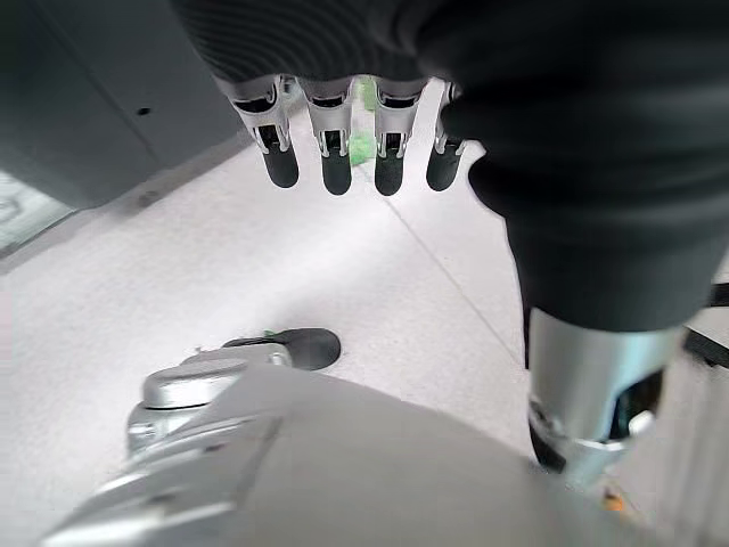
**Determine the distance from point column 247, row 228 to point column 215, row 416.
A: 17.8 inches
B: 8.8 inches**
A

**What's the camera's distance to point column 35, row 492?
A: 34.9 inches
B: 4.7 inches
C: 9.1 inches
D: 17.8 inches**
D

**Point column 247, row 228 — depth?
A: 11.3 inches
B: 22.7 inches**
B

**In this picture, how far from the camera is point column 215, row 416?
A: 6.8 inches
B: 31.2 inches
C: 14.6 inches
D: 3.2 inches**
A

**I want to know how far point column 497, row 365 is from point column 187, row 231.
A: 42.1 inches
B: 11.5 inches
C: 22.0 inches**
C

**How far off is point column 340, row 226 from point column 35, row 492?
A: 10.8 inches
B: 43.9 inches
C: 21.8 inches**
C

